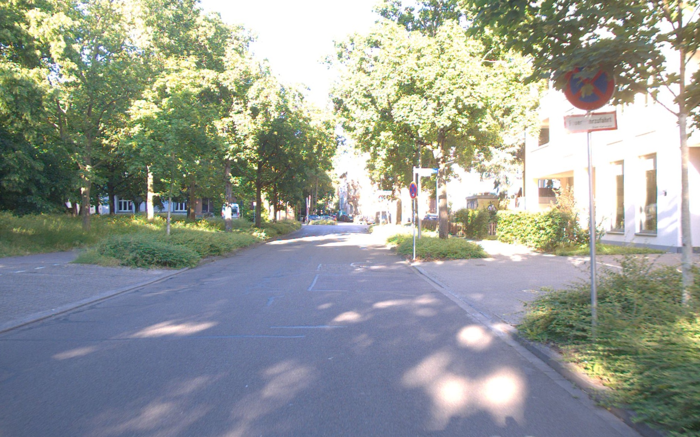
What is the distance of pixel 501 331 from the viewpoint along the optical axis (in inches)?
329

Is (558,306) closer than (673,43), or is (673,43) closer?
(673,43)

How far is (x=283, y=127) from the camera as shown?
39892 mm

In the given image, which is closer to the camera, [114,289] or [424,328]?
[424,328]

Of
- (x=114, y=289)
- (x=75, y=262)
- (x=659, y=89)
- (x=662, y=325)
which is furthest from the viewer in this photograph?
(x=75, y=262)

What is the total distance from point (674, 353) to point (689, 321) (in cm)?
61

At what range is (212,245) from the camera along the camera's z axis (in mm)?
23753

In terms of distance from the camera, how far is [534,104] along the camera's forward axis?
25208 mm

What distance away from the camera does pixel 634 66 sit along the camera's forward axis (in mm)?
6291

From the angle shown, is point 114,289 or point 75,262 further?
point 75,262

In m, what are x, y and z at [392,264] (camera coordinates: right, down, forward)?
(1.38, 1.45, 20.35)

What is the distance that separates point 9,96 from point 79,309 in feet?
32.8

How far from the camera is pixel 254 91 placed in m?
31.7

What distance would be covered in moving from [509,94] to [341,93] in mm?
5832

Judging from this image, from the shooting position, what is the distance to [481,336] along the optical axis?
8111mm

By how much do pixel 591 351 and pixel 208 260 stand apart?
1717 centimetres

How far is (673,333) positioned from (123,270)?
47.9ft

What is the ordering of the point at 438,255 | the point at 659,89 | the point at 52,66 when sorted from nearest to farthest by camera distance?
the point at 659,89 → the point at 438,255 → the point at 52,66

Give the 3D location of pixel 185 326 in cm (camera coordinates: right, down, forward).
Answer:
(-236, 147, 893)

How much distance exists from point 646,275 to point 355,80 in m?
14.4

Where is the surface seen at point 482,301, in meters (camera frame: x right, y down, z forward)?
(2.41, 1.44, 11.25)

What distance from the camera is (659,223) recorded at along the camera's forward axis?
75.4ft

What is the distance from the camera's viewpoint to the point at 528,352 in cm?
717
